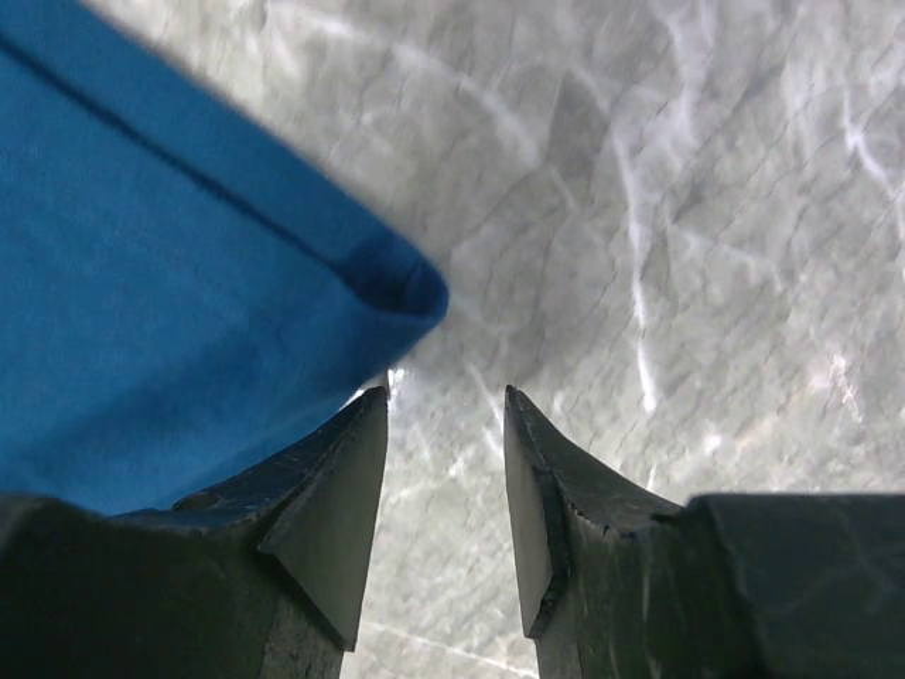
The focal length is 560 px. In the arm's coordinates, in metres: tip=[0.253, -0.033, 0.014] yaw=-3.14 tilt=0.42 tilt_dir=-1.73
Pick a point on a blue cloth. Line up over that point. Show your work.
Blue cloth: pixel (202, 297)
Going straight down, the gripper lands at: (443, 392)
Error right in the picture ≈ -0.058 m
Error up in the picture ≈ 0.032 m
Picture right, in the arm's axes = (cos(yaw), sin(yaw)) = (cos(-3.14), sin(-3.14)) = (-1.000, -0.002)
Picture up, in the arm's axes = (-sin(yaw), cos(yaw)) = (0.002, -1.000)
Move = error right × picture right + error up × picture up = -0.058 × (-1.000, -0.002) + 0.032 × (0.002, -1.000) = (0.058, -0.032) m
Target = tip + move = (0.253, -0.033) + (0.058, -0.032) = (0.311, -0.065) m
Distance to move = √(0.058² + (-0.032)²) = 0.066 m
Lined up to begin with (within 0.02 m)? 0.066 ≥ 0.02, so no
